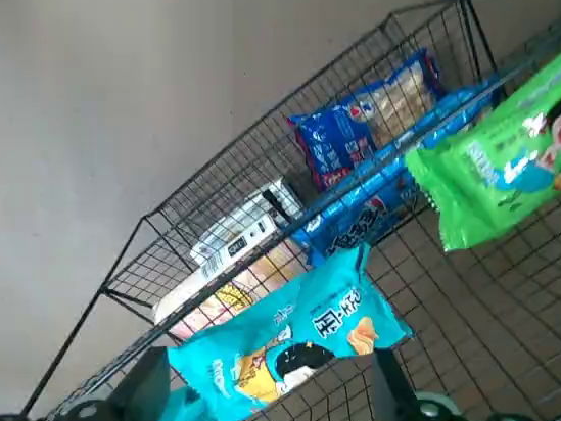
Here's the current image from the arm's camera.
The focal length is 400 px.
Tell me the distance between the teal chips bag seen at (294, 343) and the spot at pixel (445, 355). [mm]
~496 mm
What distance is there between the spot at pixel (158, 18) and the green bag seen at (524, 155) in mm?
~514 mm
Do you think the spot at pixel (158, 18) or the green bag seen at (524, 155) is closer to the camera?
the green bag seen at (524, 155)
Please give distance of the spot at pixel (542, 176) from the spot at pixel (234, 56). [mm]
~453 mm
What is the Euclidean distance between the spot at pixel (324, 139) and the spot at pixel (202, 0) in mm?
~247 mm
